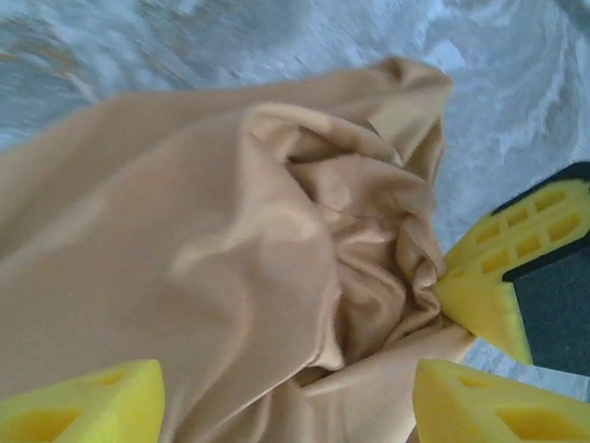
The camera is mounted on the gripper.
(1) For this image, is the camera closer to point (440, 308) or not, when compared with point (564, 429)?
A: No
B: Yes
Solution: A
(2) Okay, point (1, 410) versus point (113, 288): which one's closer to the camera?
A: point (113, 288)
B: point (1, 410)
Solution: B
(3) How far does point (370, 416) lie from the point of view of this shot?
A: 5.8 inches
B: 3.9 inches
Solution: A
